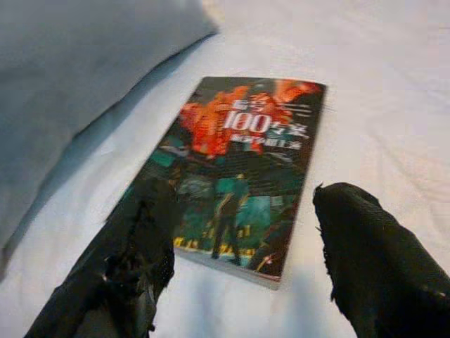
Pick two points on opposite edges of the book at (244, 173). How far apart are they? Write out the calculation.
True size ≈ 14.7 cm
Edges: (153, 151), (302, 187)
Apparent size = √((302 − 153)² + (187 − 151)²) = 153 px
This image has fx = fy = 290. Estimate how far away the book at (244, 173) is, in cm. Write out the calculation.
Distance = focal length × true size / apparent size = 290 × 14.7 / 153 = 27.9 cm
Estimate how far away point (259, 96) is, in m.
0.31
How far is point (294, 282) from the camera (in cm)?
21.1
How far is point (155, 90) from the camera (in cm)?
36.0
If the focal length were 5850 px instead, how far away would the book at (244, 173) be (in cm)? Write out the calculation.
Distance = focal length × true size / apparent size = 5850 × 14.7 / 153 = 562.1 cm
